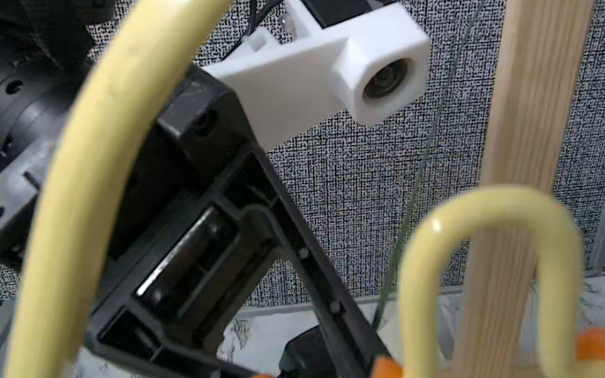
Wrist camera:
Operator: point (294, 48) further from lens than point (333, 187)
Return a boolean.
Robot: False
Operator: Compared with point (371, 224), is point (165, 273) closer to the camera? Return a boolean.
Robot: True
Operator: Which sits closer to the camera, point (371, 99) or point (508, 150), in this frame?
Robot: Point (371, 99)
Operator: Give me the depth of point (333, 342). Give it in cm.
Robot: Around 14.0 cm
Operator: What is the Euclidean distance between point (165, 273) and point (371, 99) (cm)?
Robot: Around 8.6 cm
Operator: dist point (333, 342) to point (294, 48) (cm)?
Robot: Around 8.5 cm
